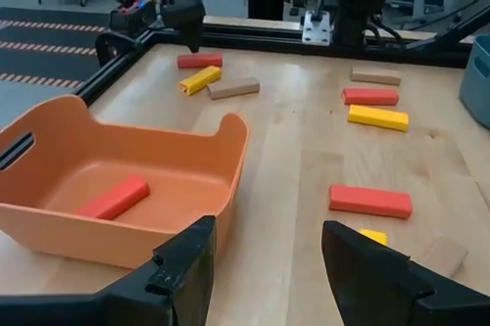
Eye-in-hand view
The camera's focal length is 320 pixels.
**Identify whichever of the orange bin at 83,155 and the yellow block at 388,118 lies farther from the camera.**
The yellow block, it's more distant.

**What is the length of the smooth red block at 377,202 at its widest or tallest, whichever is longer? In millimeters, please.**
76mm.

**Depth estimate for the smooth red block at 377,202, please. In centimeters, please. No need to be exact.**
Its depth is about 30cm.

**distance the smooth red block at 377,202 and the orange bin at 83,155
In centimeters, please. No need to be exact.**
They're about 31cm apart.

